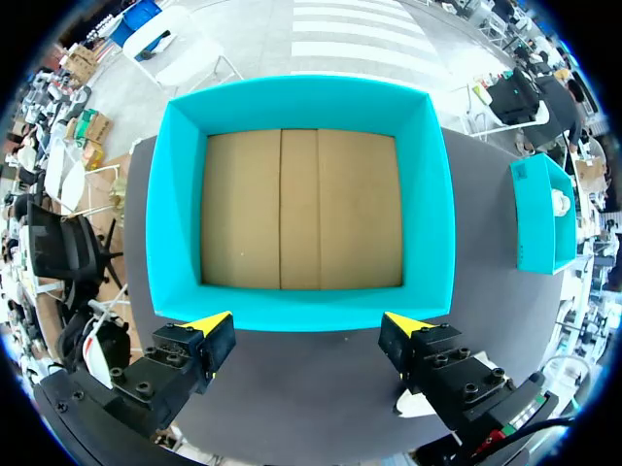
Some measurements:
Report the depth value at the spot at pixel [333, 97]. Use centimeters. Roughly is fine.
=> 24 cm.
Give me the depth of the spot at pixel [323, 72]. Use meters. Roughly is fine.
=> I'd say 1.05 m.
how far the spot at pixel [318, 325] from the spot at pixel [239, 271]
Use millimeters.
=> About 187 mm, straight-line.
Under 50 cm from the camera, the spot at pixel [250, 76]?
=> No
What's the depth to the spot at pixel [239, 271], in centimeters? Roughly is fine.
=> The depth is 33 cm.
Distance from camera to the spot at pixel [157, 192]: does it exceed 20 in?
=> No
